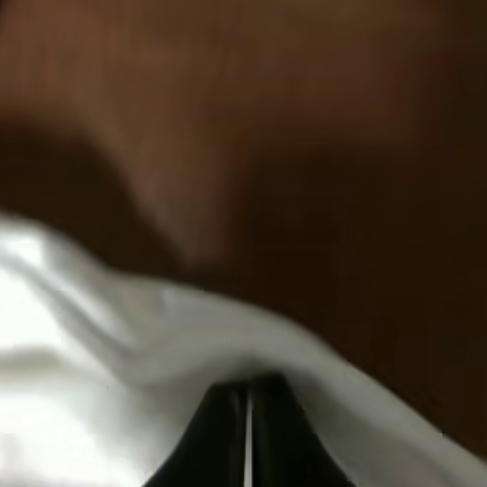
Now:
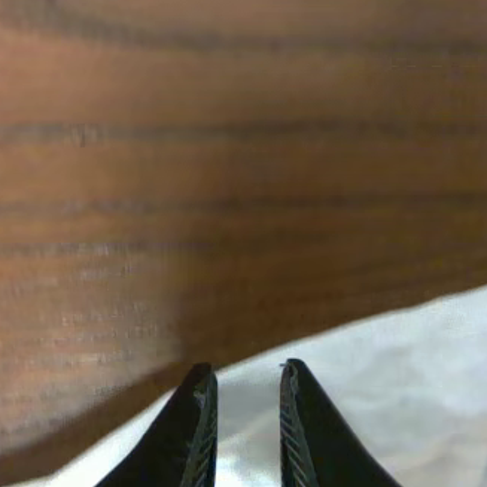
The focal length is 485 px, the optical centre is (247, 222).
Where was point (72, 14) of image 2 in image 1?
out of view
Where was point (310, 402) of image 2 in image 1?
on the gripper
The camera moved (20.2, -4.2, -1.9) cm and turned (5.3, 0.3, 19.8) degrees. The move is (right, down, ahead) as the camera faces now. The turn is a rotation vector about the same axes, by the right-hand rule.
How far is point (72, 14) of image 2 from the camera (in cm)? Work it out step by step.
Match in image 1: out of view, so can't triangulate
Depth by eye ≈ 11.7 cm
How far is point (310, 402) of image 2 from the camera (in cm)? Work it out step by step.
Match in image 1: it moves with the camera, so can't triangulate
Depth by eye ≈ 7.4 cm
